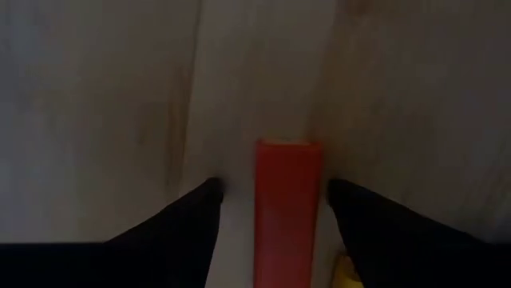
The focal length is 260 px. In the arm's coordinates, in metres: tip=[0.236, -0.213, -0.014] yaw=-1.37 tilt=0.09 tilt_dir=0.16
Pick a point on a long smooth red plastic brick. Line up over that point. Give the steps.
Long smooth red plastic brick: at (288, 210)
Spot straight below the gripper: (281, 191)
Offset right in the image ≈ 0.000 m
Offset up in the image ≈ 0.003 m
Image right, in the arm's axes = (cos(yaw), sin(yaw)) = (cos(-1.37), sin(-1.37)) = (0.199, -0.980)
Image up, in the arm's axes = (-sin(yaw), cos(yaw)) = (0.980, 0.199)
Move = offset right * image right + offset up * image up = 0.000 * (0.199, -0.980) + 0.003 * (0.980, 0.199) = (0.003, 0.001) m
Goal = tip + move = (0.236, -0.213) + (0.003, 0.001) = (0.239, -0.212) m
Distance to move = sqrt(0.003^2 + 0.001^2) = 0.003 m
Lined up to begin with (within 0.02 m)? 0.003 < 0.02, so yes
